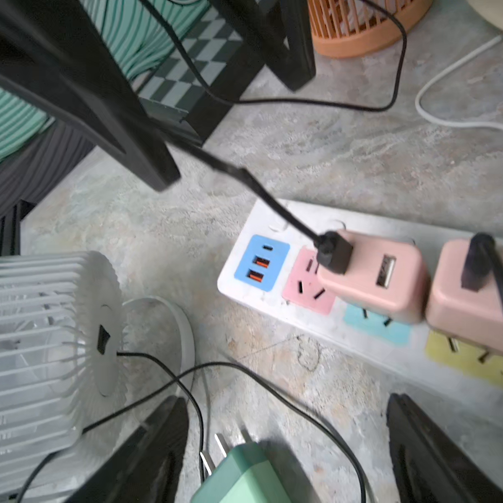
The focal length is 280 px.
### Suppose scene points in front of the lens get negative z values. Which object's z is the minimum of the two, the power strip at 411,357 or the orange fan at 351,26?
The orange fan

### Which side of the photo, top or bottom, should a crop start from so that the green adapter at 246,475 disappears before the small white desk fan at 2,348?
Bottom

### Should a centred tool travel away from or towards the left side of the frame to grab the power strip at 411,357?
Away from

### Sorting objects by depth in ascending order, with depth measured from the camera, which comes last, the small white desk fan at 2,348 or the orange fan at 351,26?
The orange fan

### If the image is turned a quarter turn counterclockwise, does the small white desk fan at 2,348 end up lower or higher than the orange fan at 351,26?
Lower

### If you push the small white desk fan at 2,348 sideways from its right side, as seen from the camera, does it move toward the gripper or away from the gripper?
Away from the gripper

